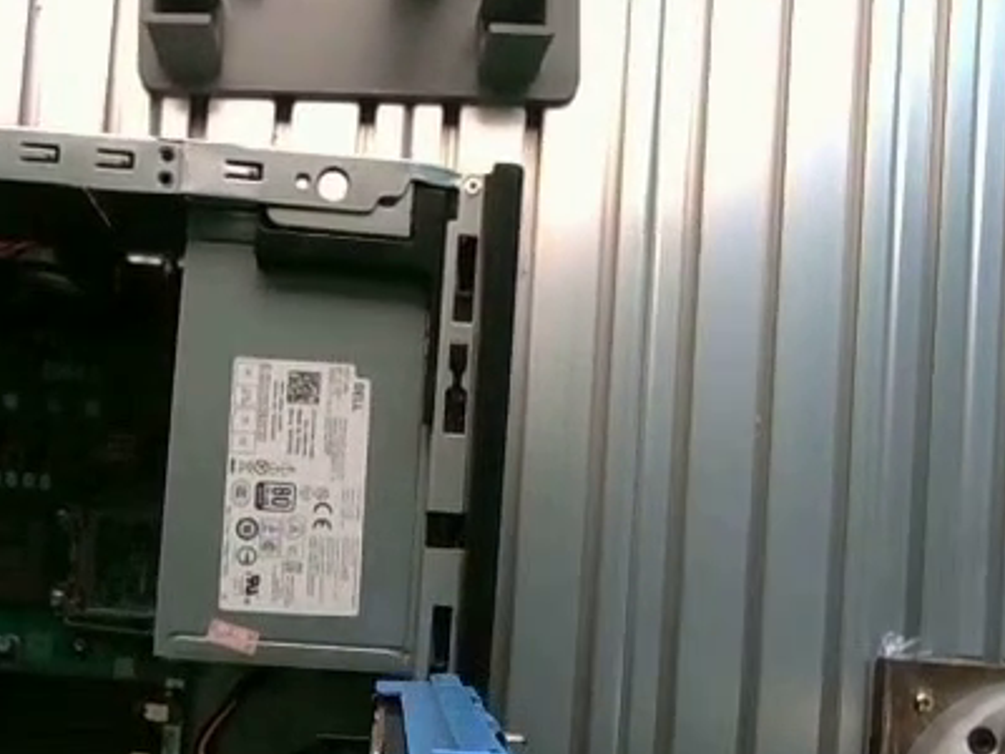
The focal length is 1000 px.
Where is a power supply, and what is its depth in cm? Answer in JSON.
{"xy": [302, 478], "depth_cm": 30.4}
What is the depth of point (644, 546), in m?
0.470
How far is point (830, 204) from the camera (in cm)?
47.9
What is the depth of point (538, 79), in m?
0.468
